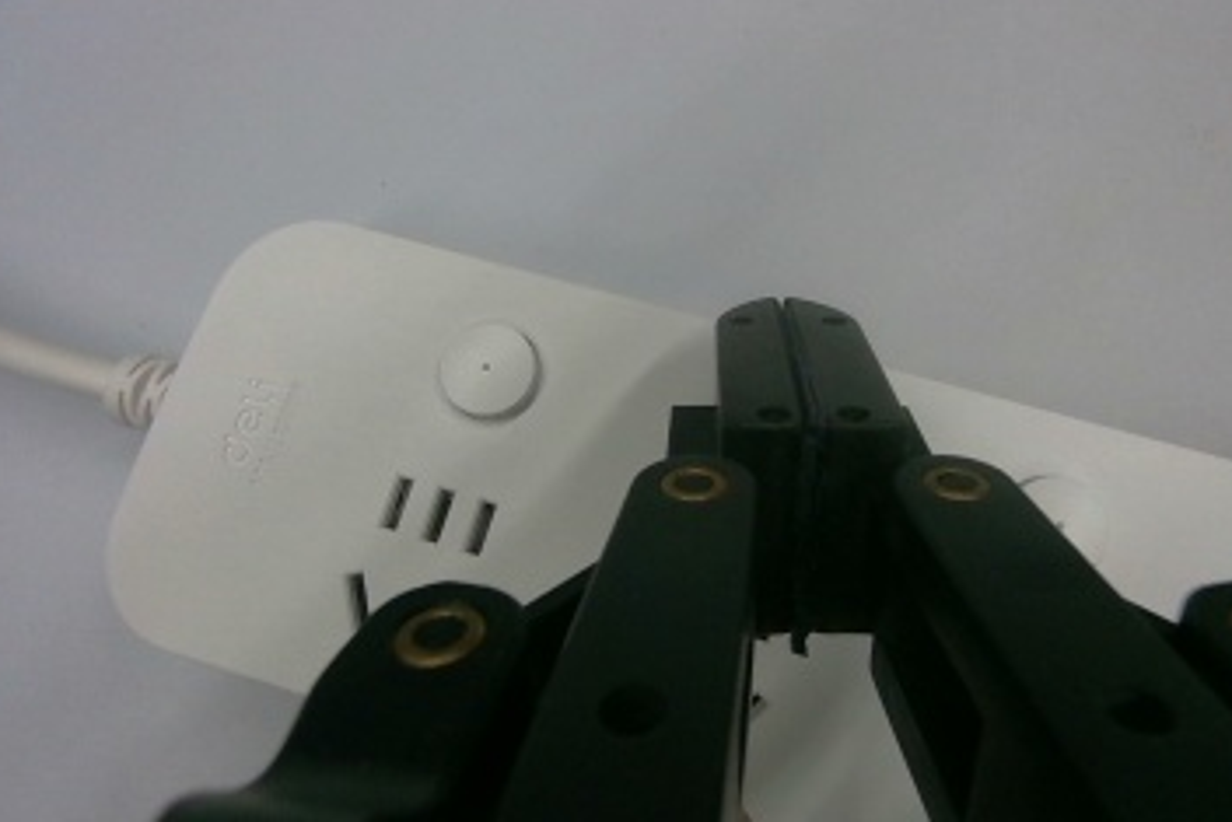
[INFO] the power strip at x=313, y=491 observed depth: 4.3 inches
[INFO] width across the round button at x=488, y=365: 0.6 inches
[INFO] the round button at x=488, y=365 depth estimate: 4.4 inches
